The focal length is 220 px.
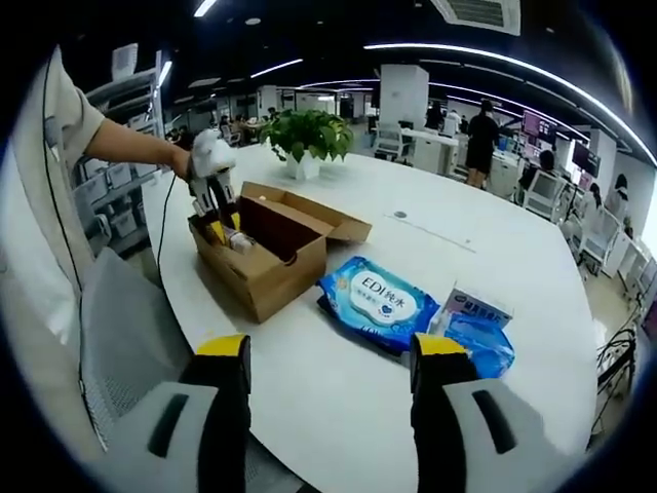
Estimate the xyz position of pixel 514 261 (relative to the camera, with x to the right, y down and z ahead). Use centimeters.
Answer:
(49.4, 5.0, 41.7)

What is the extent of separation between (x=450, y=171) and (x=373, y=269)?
3167 mm

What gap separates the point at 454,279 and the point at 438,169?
2.992 m

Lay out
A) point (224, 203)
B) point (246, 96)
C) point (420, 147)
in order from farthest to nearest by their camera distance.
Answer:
point (246, 96) > point (420, 147) > point (224, 203)

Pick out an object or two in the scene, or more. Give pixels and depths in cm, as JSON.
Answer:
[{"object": "round white counter", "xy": [482, 257], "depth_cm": 43.9}, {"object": "wipes pack", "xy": [376, 300], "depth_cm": 30.9}]

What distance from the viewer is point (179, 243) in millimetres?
492

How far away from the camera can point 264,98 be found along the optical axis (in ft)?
17.379

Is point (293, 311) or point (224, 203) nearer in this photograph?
point (293, 311)

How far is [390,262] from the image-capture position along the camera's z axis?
1.426 feet

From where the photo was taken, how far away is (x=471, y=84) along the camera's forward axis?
150.74 inches

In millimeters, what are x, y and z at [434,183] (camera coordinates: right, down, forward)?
(478, -269, 873)

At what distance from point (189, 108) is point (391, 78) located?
18.979 ft

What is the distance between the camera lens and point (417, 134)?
2850 millimetres

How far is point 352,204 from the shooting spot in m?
0.660

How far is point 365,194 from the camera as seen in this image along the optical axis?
73.0 cm

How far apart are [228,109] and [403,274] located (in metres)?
7.067

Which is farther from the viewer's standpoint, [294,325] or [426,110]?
[426,110]

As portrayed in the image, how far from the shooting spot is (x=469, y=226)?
0.560m
